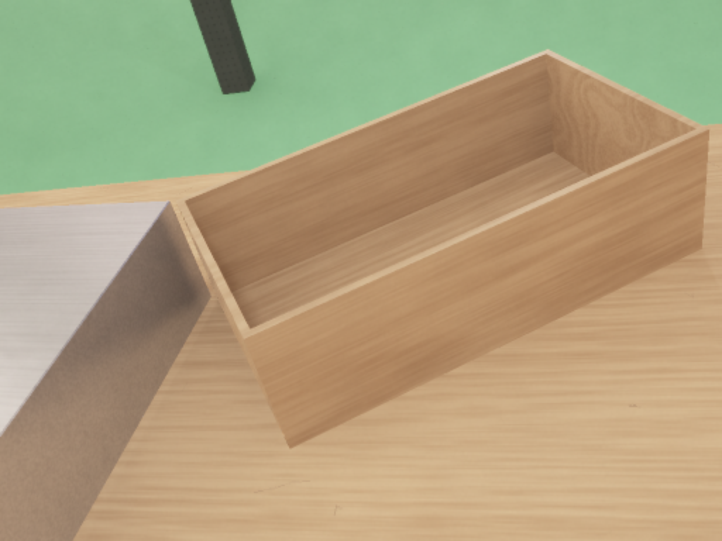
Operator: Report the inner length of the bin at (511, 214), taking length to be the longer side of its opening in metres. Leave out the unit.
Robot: 0.185
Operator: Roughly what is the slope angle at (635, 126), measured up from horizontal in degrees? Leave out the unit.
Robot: 90
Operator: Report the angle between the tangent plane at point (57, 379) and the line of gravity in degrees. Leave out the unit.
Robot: 0
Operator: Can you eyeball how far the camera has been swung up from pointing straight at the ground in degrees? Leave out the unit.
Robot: 53
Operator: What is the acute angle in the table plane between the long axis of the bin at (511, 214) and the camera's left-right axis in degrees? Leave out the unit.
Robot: 24
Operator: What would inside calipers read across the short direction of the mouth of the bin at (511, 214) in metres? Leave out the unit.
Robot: 0.100
